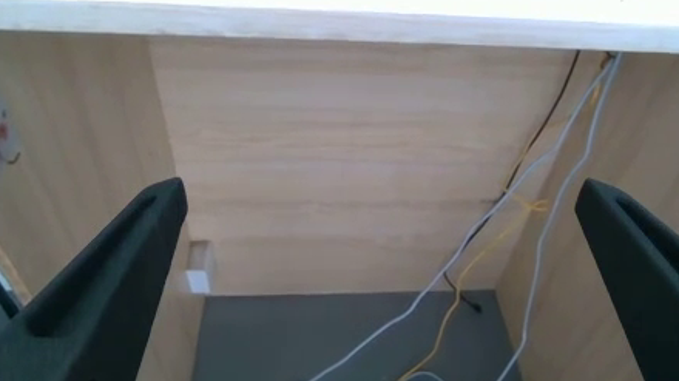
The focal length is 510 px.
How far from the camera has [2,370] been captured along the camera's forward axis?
74mm

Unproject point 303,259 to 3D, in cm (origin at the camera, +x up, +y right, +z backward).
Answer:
(-15.4, -8.0, -111.0)

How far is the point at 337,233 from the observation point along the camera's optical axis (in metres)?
1.061

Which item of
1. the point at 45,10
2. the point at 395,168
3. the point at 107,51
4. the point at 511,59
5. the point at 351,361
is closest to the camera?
the point at 45,10

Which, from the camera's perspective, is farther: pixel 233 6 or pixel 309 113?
pixel 309 113

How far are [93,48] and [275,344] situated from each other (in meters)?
0.724

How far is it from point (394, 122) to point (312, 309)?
49.1cm

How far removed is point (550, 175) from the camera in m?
0.978

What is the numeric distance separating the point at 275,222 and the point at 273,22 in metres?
0.754

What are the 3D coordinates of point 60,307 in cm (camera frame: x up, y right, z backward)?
(-2.0, -4.8, -8.8)

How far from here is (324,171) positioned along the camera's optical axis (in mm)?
940

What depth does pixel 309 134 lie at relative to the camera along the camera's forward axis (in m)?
0.878

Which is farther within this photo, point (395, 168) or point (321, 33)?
point (395, 168)

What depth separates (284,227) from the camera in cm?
103.7

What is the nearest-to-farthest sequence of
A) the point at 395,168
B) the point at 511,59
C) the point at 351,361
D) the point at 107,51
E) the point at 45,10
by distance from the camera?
the point at 45,10, the point at 107,51, the point at 511,59, the point at 395,168, the point at 351,361

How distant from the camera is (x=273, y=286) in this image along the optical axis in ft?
3.837

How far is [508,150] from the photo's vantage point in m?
0.939

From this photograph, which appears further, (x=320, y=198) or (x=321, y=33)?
(x=320, y=198)

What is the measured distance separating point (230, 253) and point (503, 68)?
64.4cm

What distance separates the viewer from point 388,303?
1.165 m

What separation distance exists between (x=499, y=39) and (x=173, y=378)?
32.80 inches

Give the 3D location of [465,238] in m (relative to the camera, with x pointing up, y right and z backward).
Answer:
(-0.106, 0.272, -1.103)

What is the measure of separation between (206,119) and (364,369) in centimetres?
61.0
